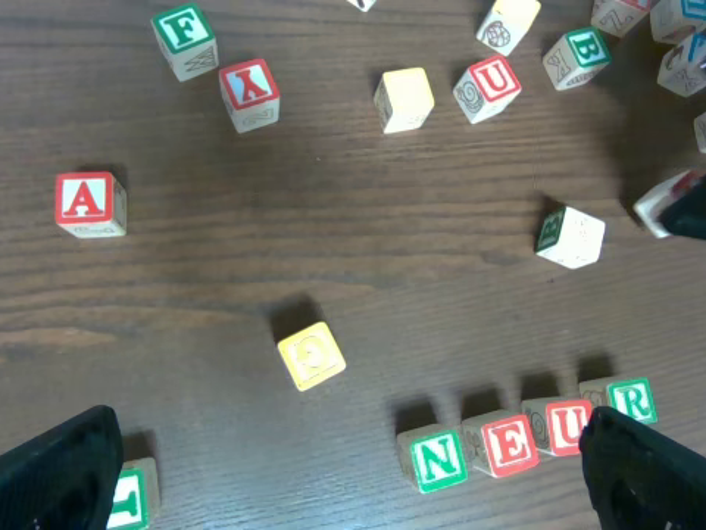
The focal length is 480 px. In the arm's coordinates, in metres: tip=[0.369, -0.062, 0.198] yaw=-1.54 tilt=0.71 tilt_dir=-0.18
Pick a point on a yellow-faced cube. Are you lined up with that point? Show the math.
Yellow-faced cube: at (312, 358)
Going straight down, the gripper lands at: (284, 398)
Offset right in the image ≈ 0.013 m
Offset up in the image ≈ 0.024 m
Image right, in the arm's axes = (cos(yaw), sin(yaw)) = (cos(-1.54), sin(-1.54)) = (0.031, -1.000)
Image up, in the arm's axes = (-sin(yaw), cos(yaw)) = (1.000, 0.031)
Move = offset right · image right + offset up · image up = 0.013 · (0.031, -1.000) + 0.024 · (1.000, 0.031) = (0.024, -0.012) m
New position = tip + move = (0.369, -0.062) + (0.024, -0.012) = (0.393, -0.074) m
Length of the move = √(0.024² + (-0.012)²) = 0.027 m
Lined up (within 0.02 m)? 0.027 ≥ 0.02, so no
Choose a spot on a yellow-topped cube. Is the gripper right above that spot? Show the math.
Yellow-topped cube: at (405, 100)
Going straight down, the gripper lands at: (284, 398)
Offset right in the image ≈ 0.068 m
Offset up in the image ≈ 0.187 m
Image right, in the arm's axes = (cos(yaw), sin(yaw)) = (cos(-1.54), sin(-1.54)) = (0.031, -1.000)
Image up, in the arm's axes = (-sin(yaw), cos(yaw)) = (1.000, 0.031)
Move = offset right · image right + offset up · image up = 0.068 · (0.031, -1.000) + 0.187 · (1.000, 0.031) = (0.189, -0.062) m
New position = tip + move = (0.369, -0.062) + (0.189, -0.062) = (0.558, -0.124) m
Length of the move = √(0.189² + (-0.062)²) = 0.199 m
Lined up (within 0.02 m)? 0.199 ≥ 0.02, so no
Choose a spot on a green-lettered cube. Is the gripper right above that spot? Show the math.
Green-lettered cube: at (186, 37)
Going straight down, the gripper lands at: (284, 398)
Offset right in the image ≈ -0.071 m
Offset up in the image ≈ 0.216 m
Image right, in the arm's axes = (cos(yaw), sin(yaw)) = (cos(-1.54), sin(-1.54)) = (0.031, -1.000)
Image up, in the arm's axes = (-sin(yaw), cos(yaw)) = (1.000, 0.031)
Move = offset right · image right + offset up · image up = -0.071 · (0.031, -1.000) + 0.216 · (1.000, 0.031) = (0.214, 0.078) m
New position = tip + move = (0.369, -0.062) + (0.214, 0.078) = (0.583, 0.016) m
Length of the move = √(0.214² + 0.078²) = 0.228 m
Lined up (within 0.02 m)? 0.228 ≥ 0.02, so no
